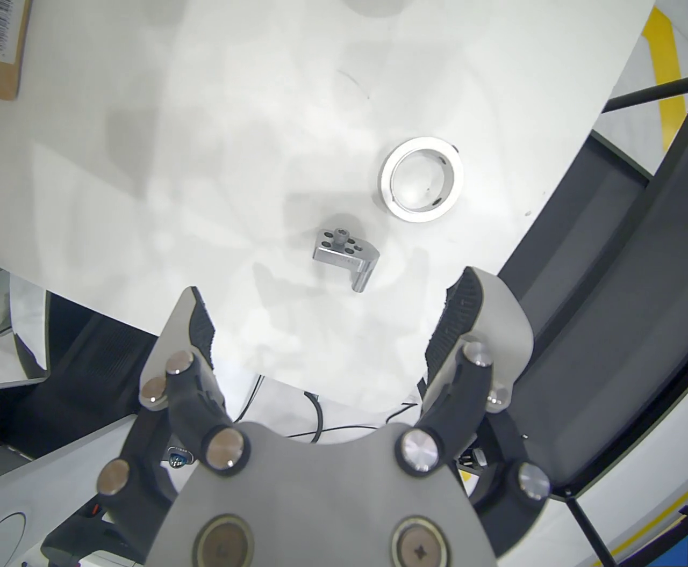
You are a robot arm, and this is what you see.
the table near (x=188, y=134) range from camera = 16.0 cm.
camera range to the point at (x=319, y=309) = 19.8 cm.
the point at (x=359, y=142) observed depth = 15.5 cm.
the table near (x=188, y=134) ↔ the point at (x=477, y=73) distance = 17.9 cm.
